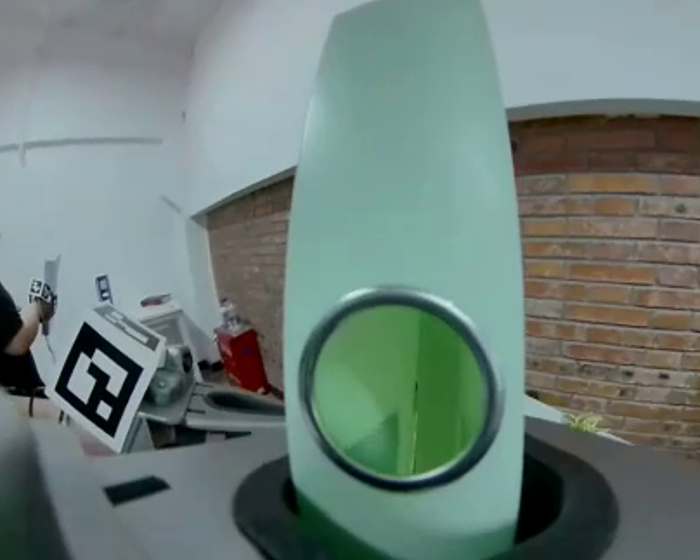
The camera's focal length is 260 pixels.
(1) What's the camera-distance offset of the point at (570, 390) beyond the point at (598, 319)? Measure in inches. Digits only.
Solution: 2.8
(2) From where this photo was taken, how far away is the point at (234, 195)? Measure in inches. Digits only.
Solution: 60.5
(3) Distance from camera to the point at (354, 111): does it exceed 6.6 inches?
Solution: No
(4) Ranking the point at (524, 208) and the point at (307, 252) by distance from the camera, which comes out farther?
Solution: point at (524, 208)
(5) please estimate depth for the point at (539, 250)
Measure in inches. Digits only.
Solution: 22.6
